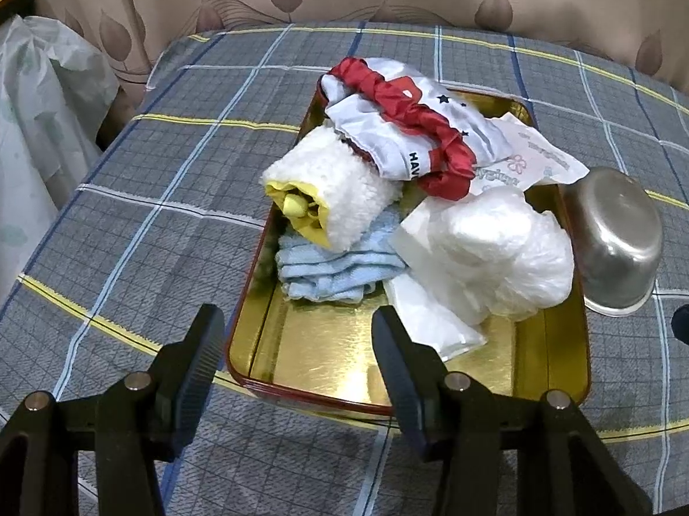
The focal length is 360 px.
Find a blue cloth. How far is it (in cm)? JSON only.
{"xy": [317, 275], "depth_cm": 19.8}
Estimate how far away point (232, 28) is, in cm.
49.8
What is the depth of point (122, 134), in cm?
36.2
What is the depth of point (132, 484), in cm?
4.4
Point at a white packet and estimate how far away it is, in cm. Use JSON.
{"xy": [536, 162], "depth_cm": 17.6}
